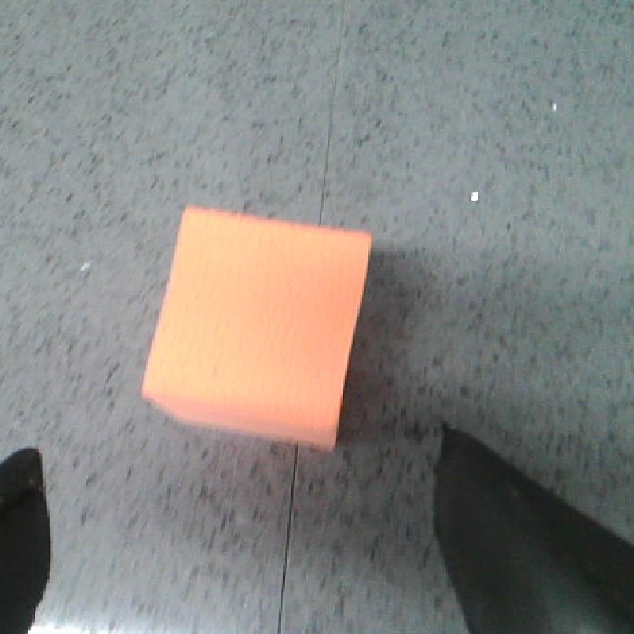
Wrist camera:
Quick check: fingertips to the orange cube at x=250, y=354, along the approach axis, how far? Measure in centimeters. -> 8.3 centimeters
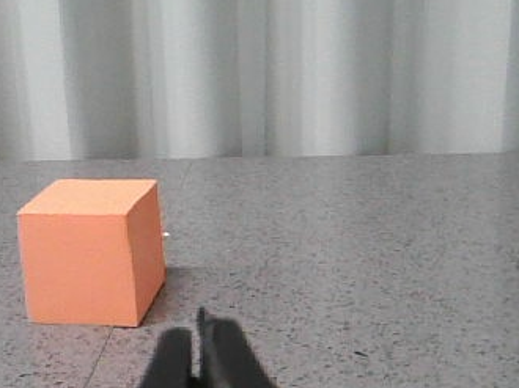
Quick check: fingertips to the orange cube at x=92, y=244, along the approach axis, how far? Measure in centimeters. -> 25.8 centimeters
